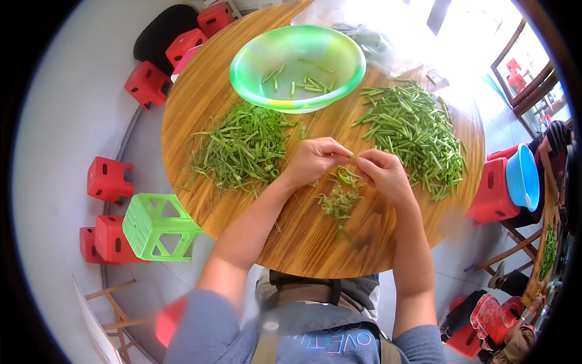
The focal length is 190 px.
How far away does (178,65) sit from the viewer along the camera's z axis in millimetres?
846

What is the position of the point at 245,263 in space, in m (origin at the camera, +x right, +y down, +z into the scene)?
(-0.094, 0.140, 0.316)

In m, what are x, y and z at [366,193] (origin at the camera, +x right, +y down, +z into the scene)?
(0.138, 0.012, 0.345)

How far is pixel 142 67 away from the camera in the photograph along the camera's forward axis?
89.5 cm

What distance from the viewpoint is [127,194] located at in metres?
0.953

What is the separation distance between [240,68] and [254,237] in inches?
14.29

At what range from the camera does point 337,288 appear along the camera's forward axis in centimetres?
39.6

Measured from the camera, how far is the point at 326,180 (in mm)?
366

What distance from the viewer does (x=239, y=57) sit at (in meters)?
0.346

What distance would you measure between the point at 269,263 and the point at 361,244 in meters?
0.183

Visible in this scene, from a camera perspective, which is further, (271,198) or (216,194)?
(216,194)

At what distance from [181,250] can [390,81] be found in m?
1.306

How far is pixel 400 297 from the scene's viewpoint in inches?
10.69

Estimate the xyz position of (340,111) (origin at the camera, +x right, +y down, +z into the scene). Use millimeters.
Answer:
(100, -174, 391)

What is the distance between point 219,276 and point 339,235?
0.763ft

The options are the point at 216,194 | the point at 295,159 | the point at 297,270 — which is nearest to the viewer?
the point at 295,159

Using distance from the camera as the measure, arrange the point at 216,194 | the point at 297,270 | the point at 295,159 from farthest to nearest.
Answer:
the point at 216,194, the point at 297,270, the point at 295,159

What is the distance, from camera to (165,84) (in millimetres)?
1252

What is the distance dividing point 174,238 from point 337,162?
1.027 meters

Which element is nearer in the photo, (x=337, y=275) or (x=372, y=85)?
(x=337, y=275)

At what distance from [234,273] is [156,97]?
6.191ft

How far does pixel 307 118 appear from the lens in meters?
0.393

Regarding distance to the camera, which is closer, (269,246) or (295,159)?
(295,159)
